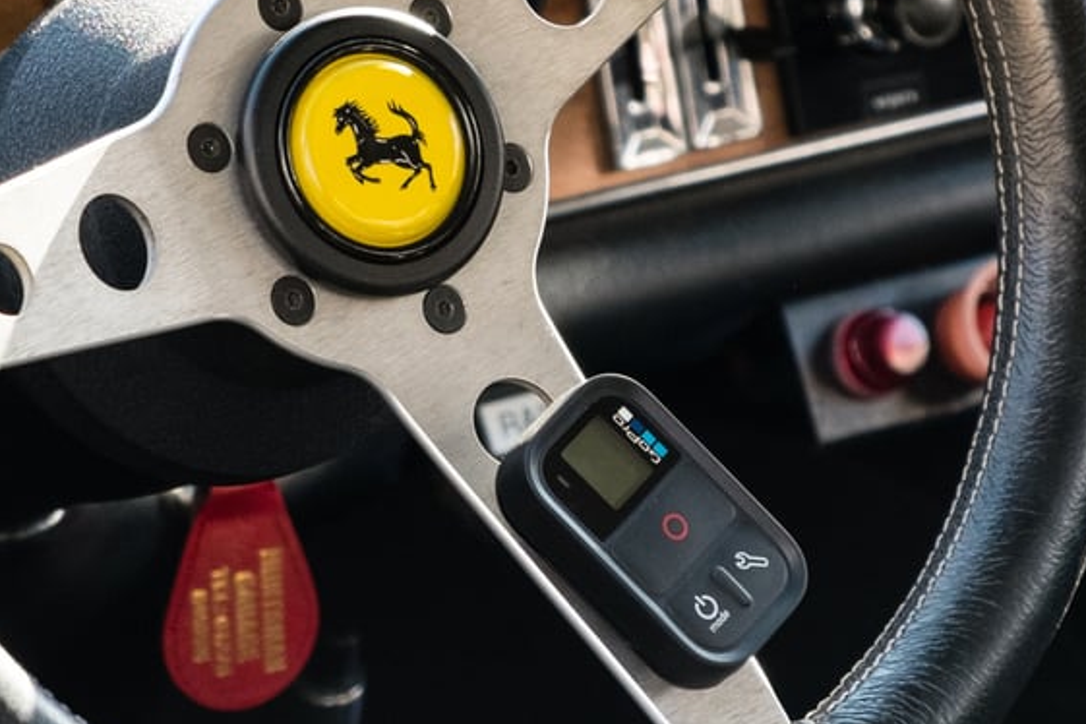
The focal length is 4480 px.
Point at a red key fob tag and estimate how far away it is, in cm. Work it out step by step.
Position in the image: (241, 601)
Opposite edges: (229, 709), (252, 482)
Size in the image = sqrt((252 - 229)^2 + (709 - 482)^2) = 228 px
Actual size: about 5.8 cm
Distance from the camera = focal length * actual size / size in the image = 4480 * 5.8 / 228 = 114.0 cm
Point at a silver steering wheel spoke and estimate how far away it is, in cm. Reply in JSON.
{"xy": [275, 239], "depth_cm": 104.2}
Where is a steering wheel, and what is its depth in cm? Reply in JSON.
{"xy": [388, 314], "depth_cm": 105.4}
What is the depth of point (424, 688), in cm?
146.9
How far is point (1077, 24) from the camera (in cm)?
105.6
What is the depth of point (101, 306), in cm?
103.2
